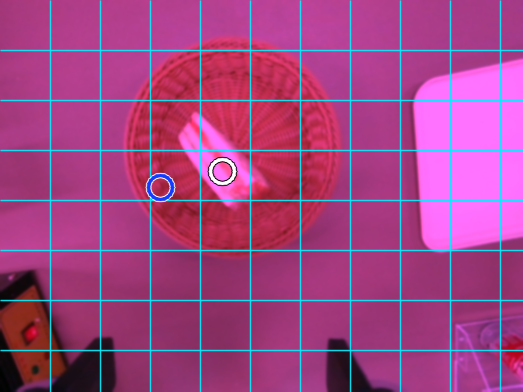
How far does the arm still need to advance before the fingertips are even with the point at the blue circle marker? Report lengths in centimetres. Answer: Approx. 38.5 cm.
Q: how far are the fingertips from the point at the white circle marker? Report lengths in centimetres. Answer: Approx. 30.8 cm.
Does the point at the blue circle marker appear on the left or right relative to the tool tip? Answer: Left.
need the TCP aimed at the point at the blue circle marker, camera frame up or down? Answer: Up.
